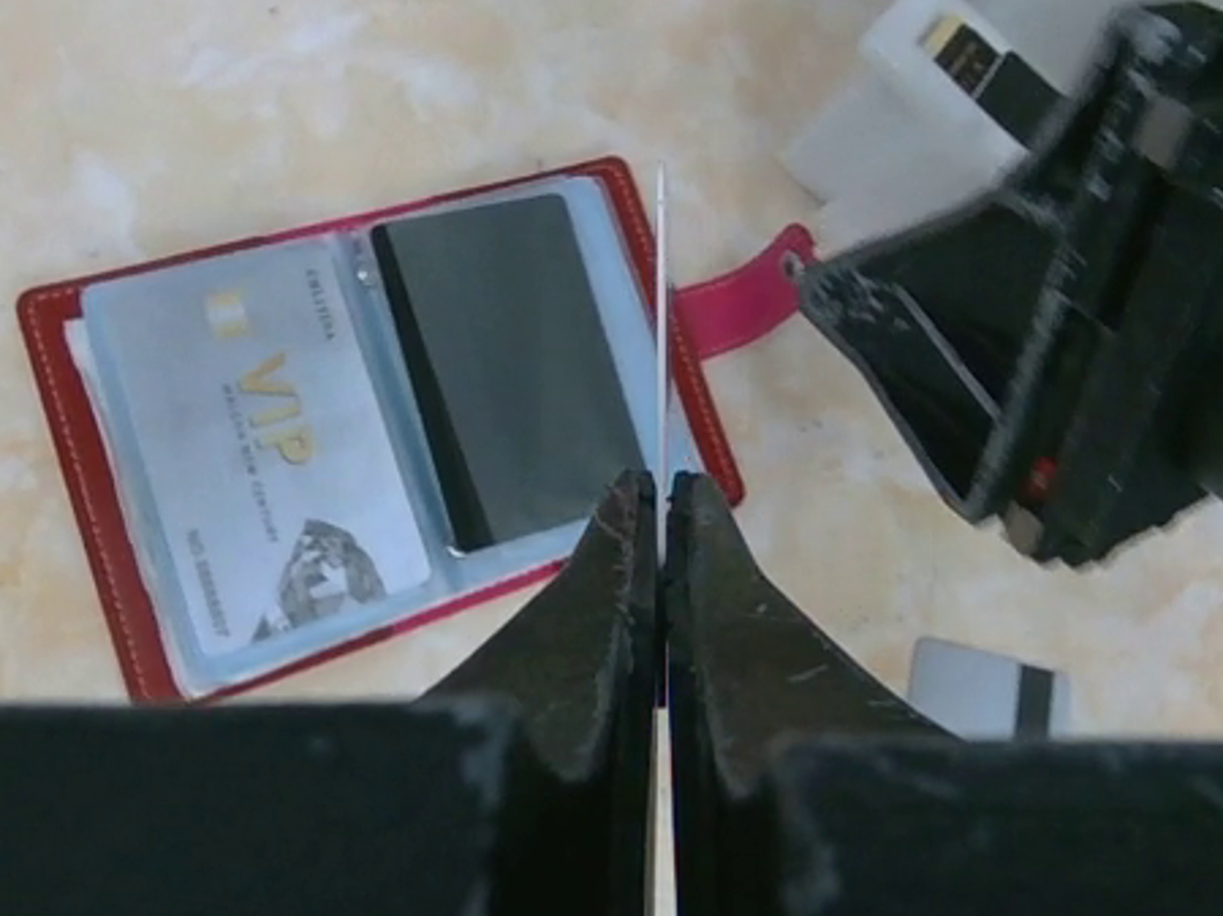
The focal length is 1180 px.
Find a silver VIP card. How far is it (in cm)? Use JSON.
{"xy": [243, 409], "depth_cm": 27.4}
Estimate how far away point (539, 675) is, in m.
0.09
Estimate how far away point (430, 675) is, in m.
0.29
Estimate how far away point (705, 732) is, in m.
0.07
